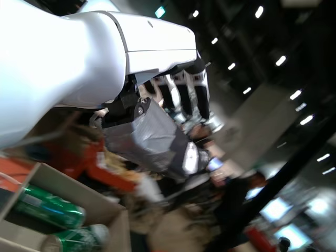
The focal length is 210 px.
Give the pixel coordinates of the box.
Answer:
(79, 189)

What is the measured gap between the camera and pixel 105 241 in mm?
447
